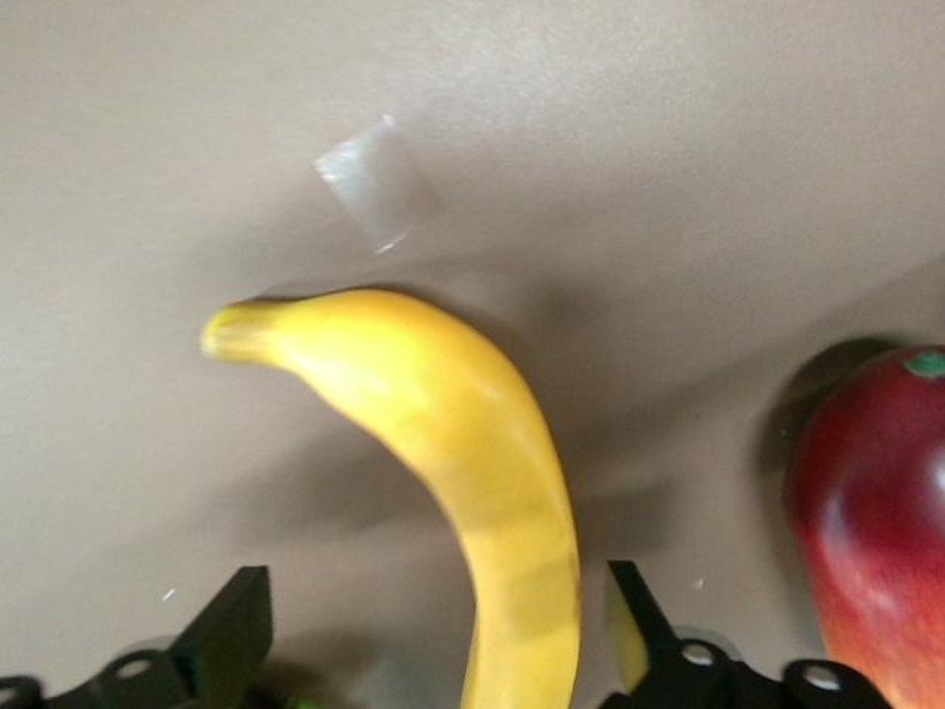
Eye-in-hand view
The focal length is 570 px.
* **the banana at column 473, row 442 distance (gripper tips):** 1.9 inches
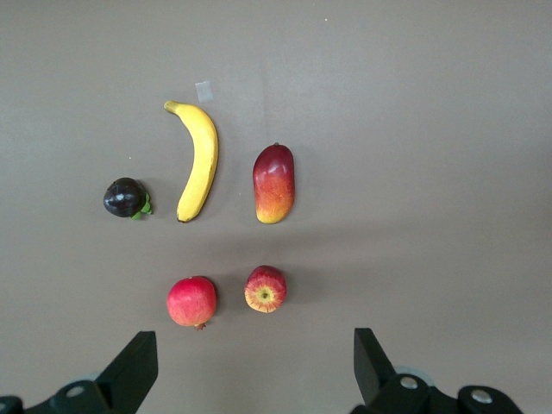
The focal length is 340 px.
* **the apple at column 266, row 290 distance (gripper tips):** 14.0 inches
